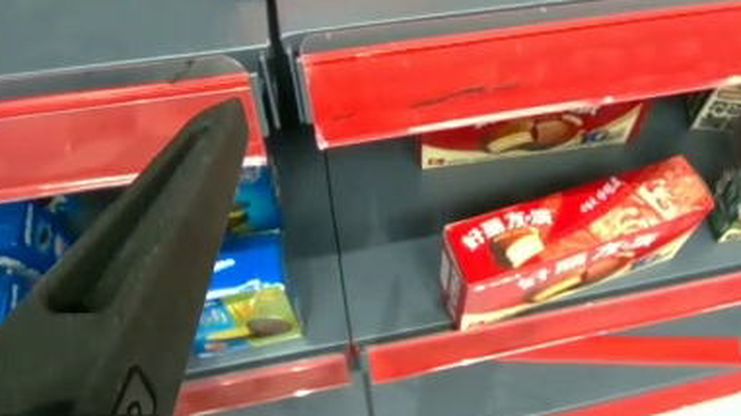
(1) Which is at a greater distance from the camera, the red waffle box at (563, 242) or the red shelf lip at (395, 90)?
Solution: The red waffle box.
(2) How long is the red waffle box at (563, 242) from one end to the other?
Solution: 0.255m.
